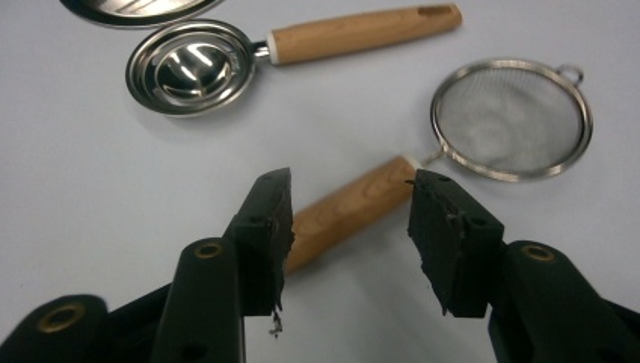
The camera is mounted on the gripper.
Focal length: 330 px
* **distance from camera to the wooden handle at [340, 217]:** 142 mm
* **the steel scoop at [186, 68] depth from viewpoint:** 193 mm
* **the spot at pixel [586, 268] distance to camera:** 156 mm
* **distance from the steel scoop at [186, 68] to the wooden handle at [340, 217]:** 130 mm
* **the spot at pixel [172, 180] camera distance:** 176 mm
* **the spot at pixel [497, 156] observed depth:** 178 mm
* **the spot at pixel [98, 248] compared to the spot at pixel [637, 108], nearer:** the spot at pixel [98, 248]
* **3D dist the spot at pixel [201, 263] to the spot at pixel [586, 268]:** 178 mm
